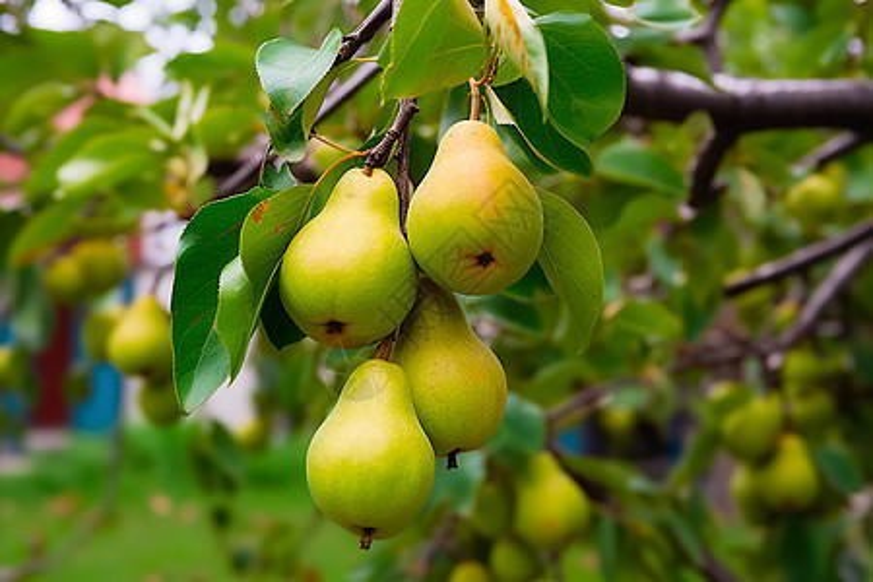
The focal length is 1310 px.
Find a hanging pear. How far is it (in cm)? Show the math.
Location: (451, 373)
Edges: (421, 278), (474, 449)
Span in the image = √((474 − 421)² + (449 − 278)²) = 179 px
Physical span ≈ 8.3 cm
Depth = focal length × physical span ÷ span in the image = 1310 × 8.3 ÷ 179 = 60.7 cm
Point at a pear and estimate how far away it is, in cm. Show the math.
Location: (371, 456)
Edges: (365, 548), (377, 359)
Span in the image = √((377 − 365)² + (548 − 359)²) = 189 px
Physical span ≈ 8.3 cm
Depth = focal length × physical span ÷ span in the image = 1310 × 8.3 ÷ 189 = 57.5 cm
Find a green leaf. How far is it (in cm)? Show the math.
Location: (204, 295)
Edges: (187, 412), (220, 200)
Span in the image = √((220 − 187)² + (412 − 200)²) = 215 px
Physical span ≈ 10.2 cm
Depth = focal length × physical span ÷ span in the image = 1310 × 10.2 ÷ 215 = 62.1 cm
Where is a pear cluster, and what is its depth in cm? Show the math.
Location: (423, 321)
Edges: (361, 546), (454, 127)
Span in the image = √((454 − 361)² + (546 − 127)²) = 429 px
Physical span ≈ 19.4 cm
Depth = focal length × physical span ÷ span in the image = 1310 × 19.4 ÷ 429 = 59.2 cm
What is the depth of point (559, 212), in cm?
63.2
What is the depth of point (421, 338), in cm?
62.8
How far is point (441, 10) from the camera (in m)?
0.589
